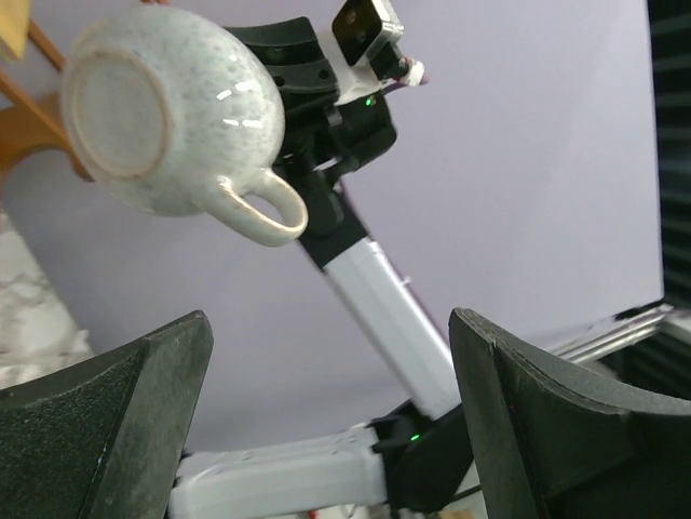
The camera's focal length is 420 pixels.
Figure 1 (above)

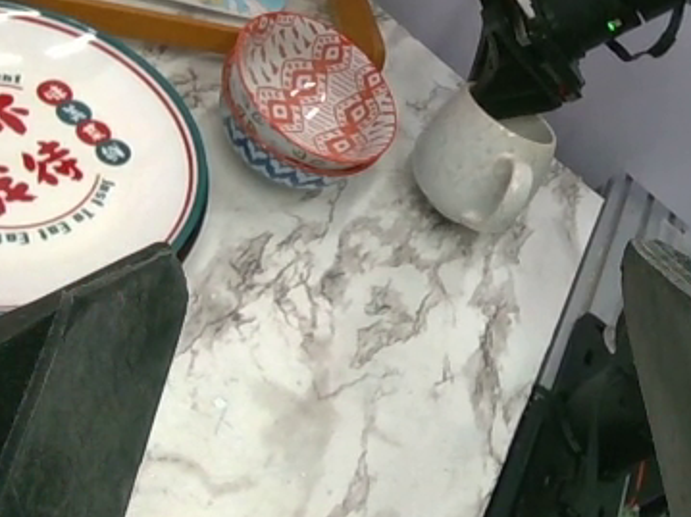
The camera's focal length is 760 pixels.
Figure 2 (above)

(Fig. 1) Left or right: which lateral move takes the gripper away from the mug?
Right
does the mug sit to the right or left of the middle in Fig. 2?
Right
